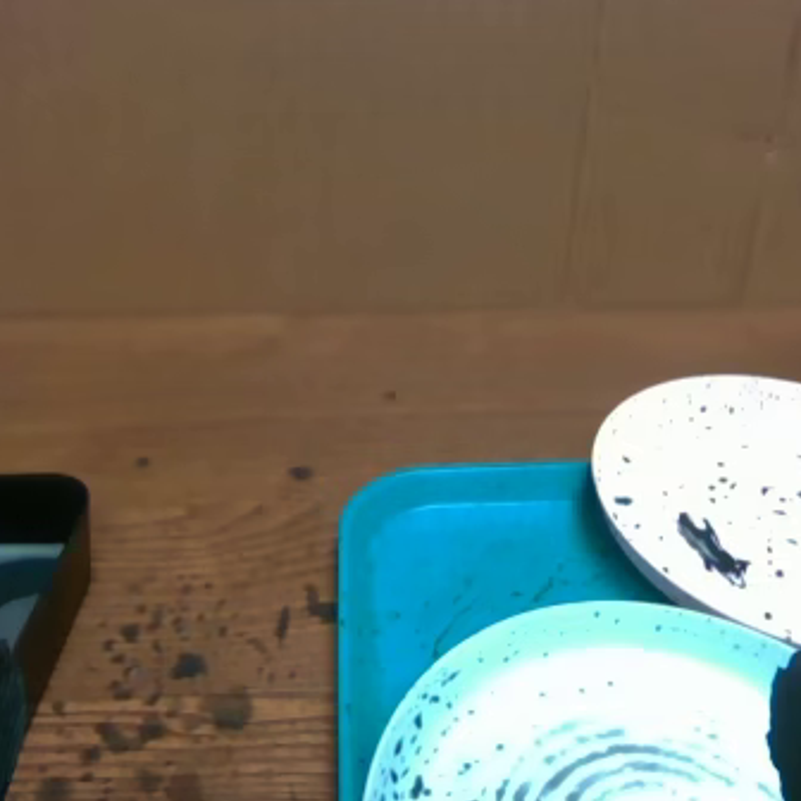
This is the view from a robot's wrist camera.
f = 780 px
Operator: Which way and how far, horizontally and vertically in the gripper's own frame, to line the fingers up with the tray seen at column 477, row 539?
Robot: 3.8 centimetres to the right; 14.5 centimetres down
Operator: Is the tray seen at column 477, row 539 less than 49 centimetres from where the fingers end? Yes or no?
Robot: yes
